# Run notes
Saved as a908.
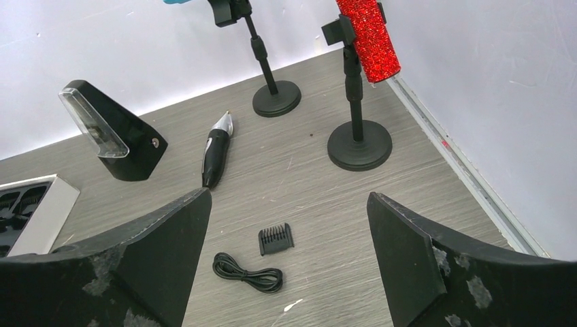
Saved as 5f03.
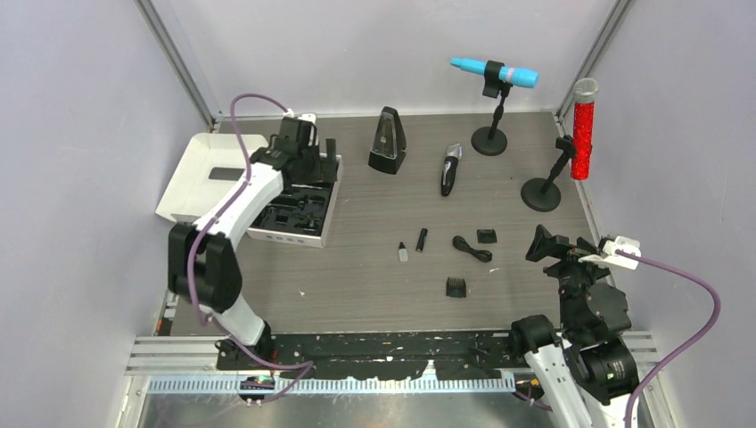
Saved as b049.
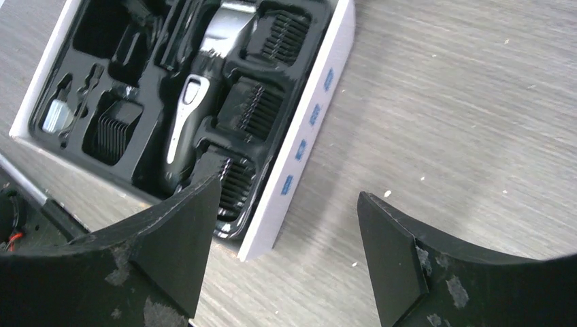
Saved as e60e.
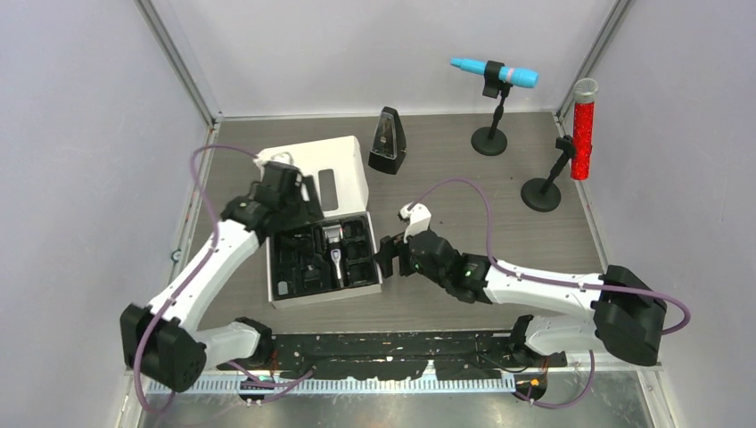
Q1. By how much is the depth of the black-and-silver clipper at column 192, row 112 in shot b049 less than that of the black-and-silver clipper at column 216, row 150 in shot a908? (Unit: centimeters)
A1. 30.8

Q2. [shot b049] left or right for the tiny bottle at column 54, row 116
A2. left

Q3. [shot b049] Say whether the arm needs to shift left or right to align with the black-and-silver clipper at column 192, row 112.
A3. left

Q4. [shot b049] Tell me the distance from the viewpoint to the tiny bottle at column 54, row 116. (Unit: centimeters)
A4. 27.7

